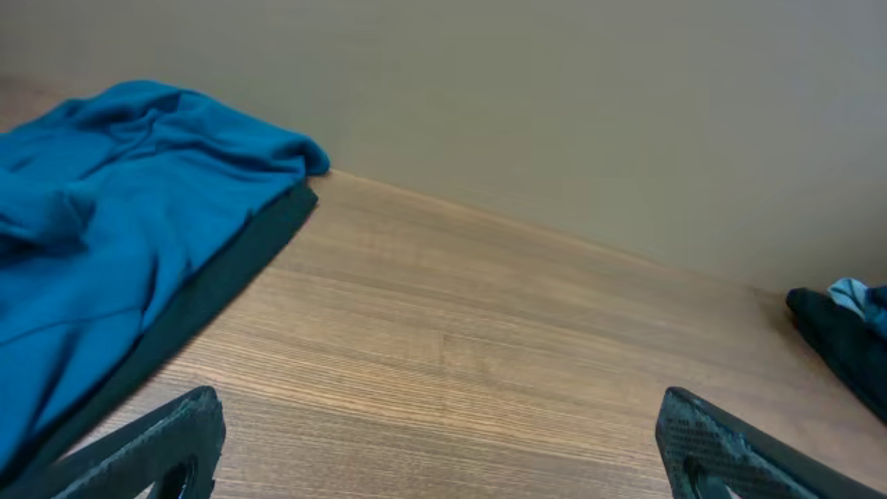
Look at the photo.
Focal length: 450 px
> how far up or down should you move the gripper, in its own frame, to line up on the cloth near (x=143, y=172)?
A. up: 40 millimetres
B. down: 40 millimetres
B
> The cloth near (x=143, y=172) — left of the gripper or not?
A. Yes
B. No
A
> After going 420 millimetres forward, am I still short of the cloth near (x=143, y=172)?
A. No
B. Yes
A
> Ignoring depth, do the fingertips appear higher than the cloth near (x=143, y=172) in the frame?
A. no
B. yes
A
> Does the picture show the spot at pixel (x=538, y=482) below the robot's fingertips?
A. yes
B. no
A
